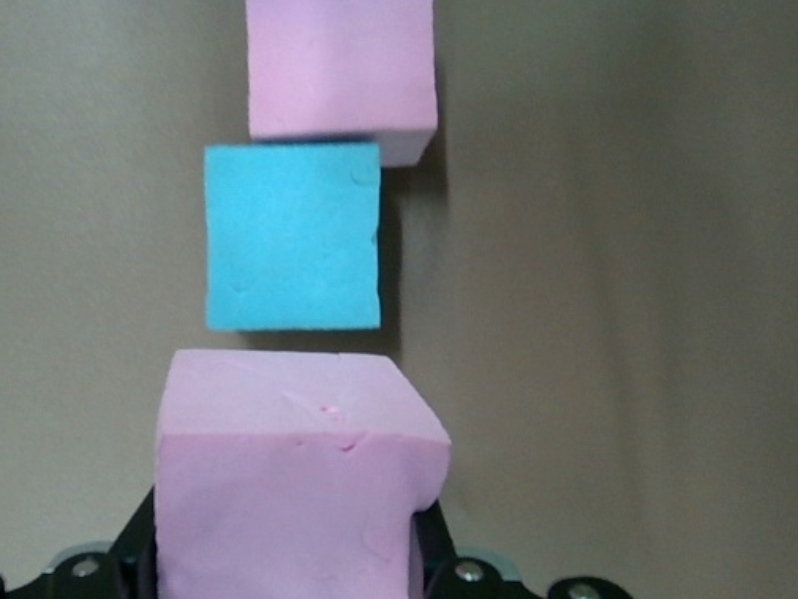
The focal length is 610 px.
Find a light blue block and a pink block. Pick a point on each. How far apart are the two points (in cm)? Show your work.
Light blue block: pixel (293, 207), depth ≈ 20.5 cm
Pink block: pixel (301, 459), depth ≈ 12.9 cm
Difference across the image ≈ 6.5 cm
Depth difference = 20.5 - 12.9 = 7.6 cm
Total distance = √(difference across the image² + depth difference²) = √(6.5² + 7.6²) = 10.0 cm
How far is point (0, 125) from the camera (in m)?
0.25
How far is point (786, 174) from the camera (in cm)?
28.0
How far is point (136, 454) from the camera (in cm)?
25.9
